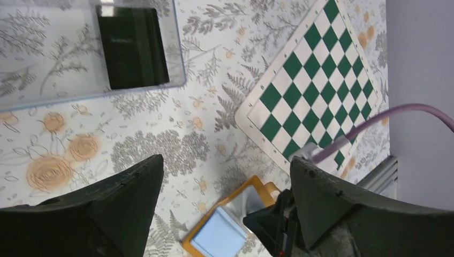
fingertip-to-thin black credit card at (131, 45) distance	7.3 inches
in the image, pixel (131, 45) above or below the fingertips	above
